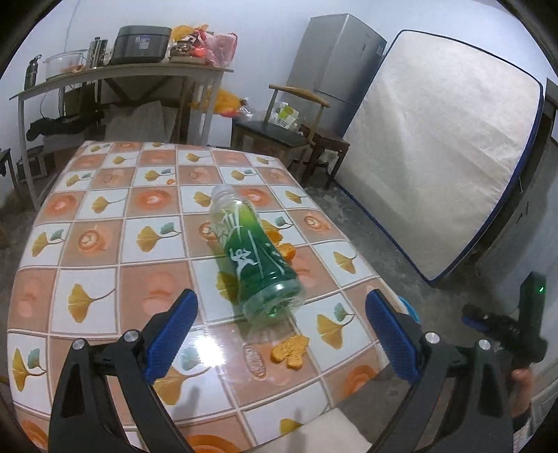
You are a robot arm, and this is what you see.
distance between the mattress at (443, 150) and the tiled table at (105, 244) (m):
1.649
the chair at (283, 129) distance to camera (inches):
50.1
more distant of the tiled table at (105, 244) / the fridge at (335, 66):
fridge
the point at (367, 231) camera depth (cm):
142.2
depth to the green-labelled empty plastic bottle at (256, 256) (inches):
8.6
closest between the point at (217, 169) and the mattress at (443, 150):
point at (217, 169)
